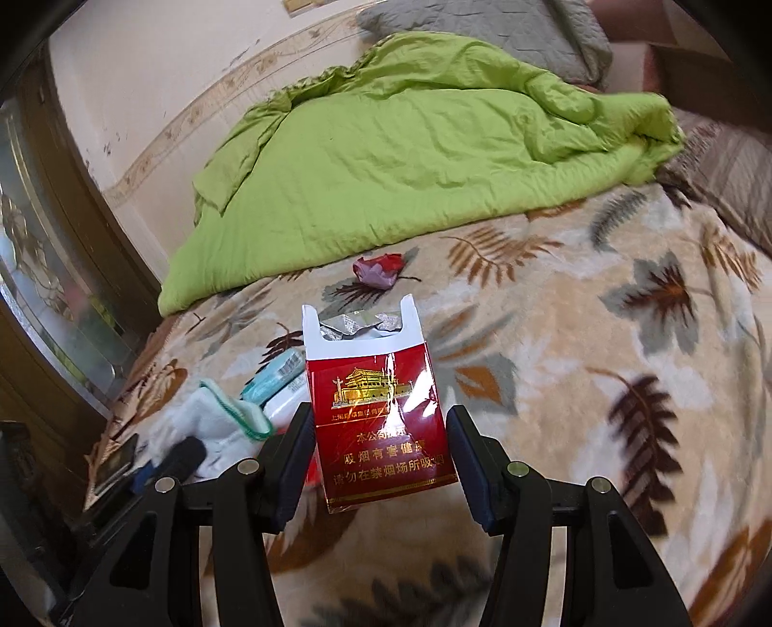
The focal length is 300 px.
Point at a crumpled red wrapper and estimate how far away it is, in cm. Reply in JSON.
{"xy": [379, 270], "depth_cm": 34.7}
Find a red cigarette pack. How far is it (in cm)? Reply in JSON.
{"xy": [381, 415], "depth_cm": 11.1}
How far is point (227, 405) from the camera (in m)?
0.146
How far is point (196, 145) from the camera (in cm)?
69.3
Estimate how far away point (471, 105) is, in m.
0.428
